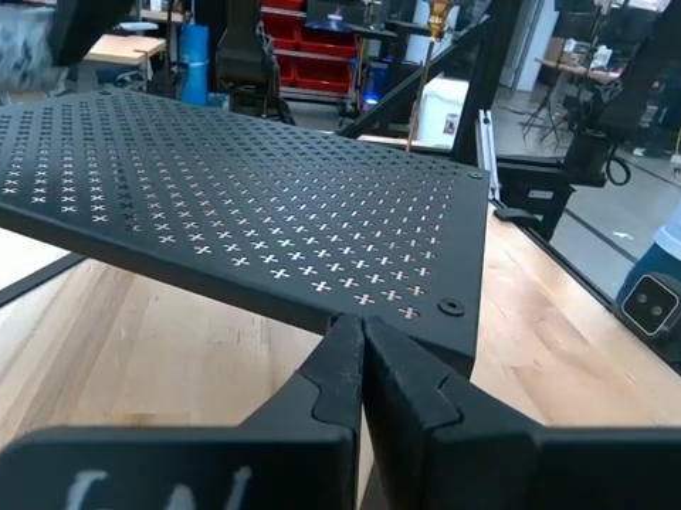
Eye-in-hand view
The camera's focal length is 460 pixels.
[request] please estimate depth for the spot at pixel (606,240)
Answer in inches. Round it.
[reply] 99
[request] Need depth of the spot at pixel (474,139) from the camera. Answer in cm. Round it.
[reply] 77
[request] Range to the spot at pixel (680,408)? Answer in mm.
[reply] 345
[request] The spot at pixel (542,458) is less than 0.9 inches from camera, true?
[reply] No.
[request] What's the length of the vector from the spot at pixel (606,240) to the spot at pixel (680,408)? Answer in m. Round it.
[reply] 2.48
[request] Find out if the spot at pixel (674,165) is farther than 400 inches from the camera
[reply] No.
